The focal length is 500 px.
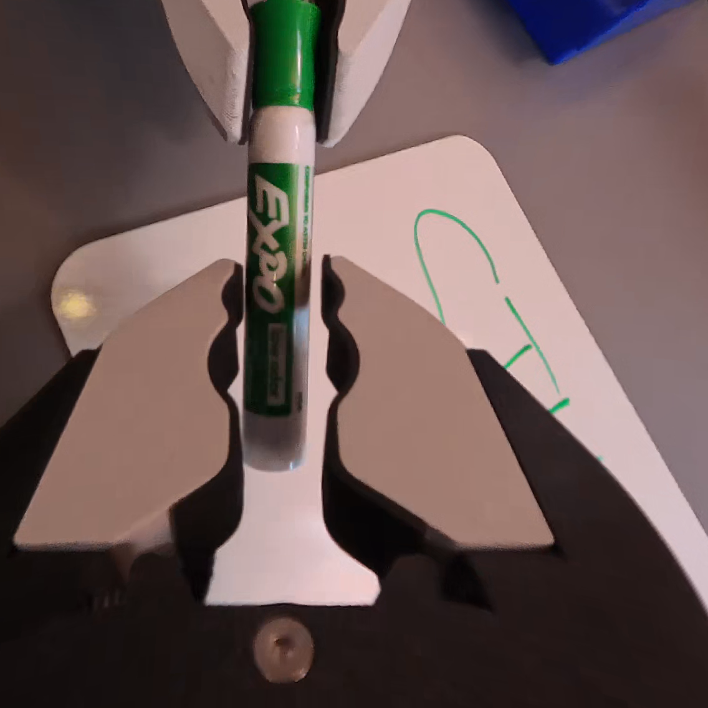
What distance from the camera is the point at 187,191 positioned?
0.627 feet

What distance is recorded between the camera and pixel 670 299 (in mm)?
317

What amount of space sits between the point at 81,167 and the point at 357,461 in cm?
16.7

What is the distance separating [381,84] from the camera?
25.2cm

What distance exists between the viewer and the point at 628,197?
323 mm

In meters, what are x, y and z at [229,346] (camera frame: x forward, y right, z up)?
(0.099, -0.026, 0.002)

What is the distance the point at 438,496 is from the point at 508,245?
21.9 centimetres

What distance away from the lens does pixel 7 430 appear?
0.073 m

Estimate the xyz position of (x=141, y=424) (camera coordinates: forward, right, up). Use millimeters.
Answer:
(77, -34, -11)

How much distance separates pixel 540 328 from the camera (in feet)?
0.868

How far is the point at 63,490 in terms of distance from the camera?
0.067 metres

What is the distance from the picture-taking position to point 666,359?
303 millimetres

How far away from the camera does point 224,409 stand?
8.1cm

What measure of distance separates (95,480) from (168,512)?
0.49 inches

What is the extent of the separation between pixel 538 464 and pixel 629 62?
0.393 metres

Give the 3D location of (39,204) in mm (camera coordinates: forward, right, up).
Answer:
(164, -115, 55)
